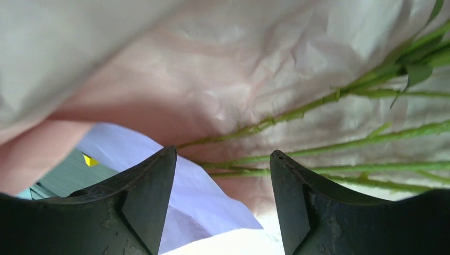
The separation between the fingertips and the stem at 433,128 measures 12.8 cm.
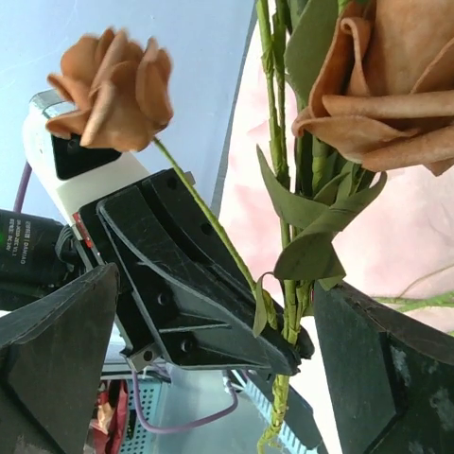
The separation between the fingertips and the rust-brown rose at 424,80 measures 9.4 cm.
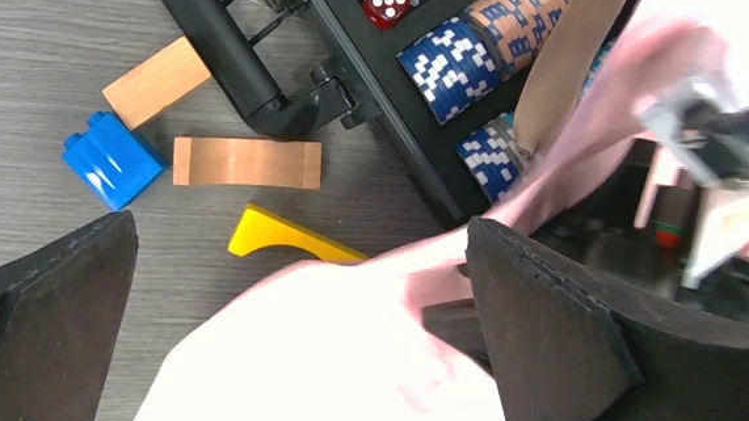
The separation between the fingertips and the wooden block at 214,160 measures 15.5 cm.
